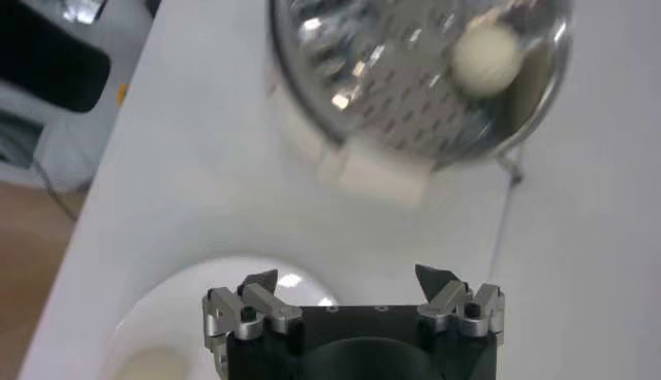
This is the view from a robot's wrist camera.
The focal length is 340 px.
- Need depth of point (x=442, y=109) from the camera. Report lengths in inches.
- 15.1 in
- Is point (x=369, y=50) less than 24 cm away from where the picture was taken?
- no
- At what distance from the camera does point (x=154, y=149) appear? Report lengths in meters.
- 0.426 m
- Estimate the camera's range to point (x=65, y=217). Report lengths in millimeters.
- 1017 mm
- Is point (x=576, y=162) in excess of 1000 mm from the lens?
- no
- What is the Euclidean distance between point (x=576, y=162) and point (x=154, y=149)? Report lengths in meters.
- 0.671 m
